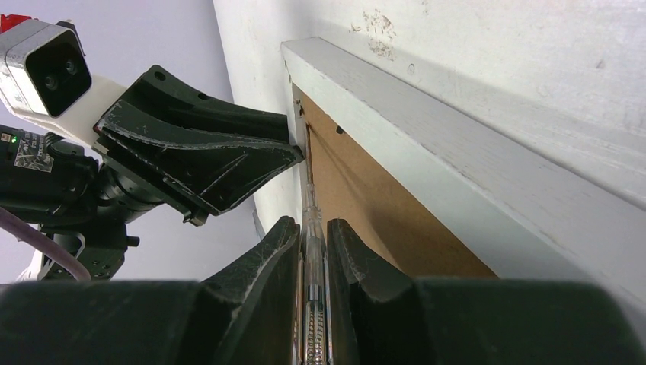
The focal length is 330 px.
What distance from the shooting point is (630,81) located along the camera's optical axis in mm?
65

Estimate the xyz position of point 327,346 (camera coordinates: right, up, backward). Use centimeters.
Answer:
(0.2, -4.9, -9.8)

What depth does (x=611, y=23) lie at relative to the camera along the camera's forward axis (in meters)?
0.066

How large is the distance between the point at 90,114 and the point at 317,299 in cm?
20.0

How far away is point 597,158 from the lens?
0.074m

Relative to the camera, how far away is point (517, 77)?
0.087 metres

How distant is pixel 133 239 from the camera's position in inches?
12.48

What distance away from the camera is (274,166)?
0.746ft

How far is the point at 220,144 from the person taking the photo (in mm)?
211

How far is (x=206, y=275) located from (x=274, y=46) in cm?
81.2

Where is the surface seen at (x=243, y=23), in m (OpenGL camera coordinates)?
(-0.095, 0.194, -0.404)

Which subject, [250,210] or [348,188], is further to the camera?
[250,210]

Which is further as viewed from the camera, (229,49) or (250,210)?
(250,210)

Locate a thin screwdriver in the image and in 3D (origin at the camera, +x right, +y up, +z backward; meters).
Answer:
(313, 258), at (-0.003, -0.028, -0.121)

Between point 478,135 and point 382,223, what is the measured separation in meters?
0.060

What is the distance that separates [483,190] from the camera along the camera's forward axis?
0.077 meters

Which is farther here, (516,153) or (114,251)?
(114,251)

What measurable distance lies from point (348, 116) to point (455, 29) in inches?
1.94
